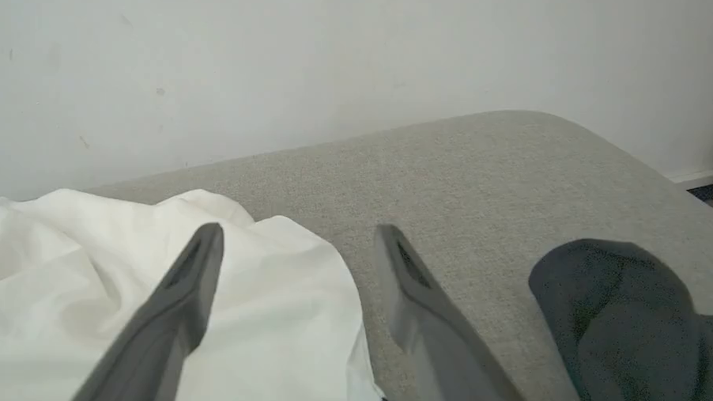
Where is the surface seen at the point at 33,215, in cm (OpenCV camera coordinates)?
(-25.9, 1.3, 27.9)

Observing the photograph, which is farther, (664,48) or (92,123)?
(664,48)

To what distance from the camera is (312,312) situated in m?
0.207

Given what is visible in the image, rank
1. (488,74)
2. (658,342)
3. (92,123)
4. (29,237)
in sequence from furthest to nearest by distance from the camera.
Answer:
(488,74) > (92,123) > (29,237) > (658,342)

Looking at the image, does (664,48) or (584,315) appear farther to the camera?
(664,48)

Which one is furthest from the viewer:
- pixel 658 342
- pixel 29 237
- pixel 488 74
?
pixel 488 74

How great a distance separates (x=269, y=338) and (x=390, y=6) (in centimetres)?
41.1

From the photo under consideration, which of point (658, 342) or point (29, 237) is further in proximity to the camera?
point (29, 237)

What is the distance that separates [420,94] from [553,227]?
0.315 meters

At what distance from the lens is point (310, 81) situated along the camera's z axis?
0.499 metres

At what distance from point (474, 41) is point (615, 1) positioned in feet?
0.616

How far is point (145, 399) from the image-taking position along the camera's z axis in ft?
0.196

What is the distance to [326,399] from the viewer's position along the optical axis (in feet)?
0.589

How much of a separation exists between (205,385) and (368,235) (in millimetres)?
139

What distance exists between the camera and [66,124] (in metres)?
0.455

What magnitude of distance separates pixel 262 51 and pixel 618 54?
49.5 centimetres

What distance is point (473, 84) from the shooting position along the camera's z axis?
0.559 meters

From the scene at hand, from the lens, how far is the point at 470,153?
0.369 metres

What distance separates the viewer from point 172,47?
432mm

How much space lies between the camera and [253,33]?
1.460ft

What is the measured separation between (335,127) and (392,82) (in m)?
0.097

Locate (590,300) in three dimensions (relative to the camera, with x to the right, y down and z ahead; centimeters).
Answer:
(11.2, 4.8, 20.5)

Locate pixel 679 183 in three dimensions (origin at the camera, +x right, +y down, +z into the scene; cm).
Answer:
(58.5, -3.2, 78.0)
